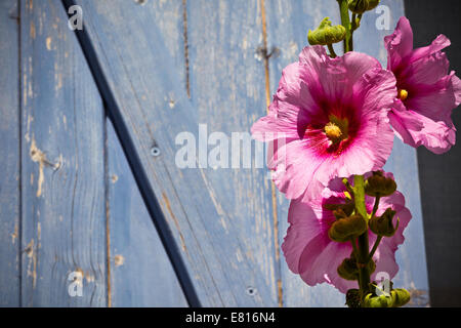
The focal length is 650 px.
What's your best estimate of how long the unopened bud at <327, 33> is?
about 2.7 cm
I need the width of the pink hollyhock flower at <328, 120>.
about 10.6 cm
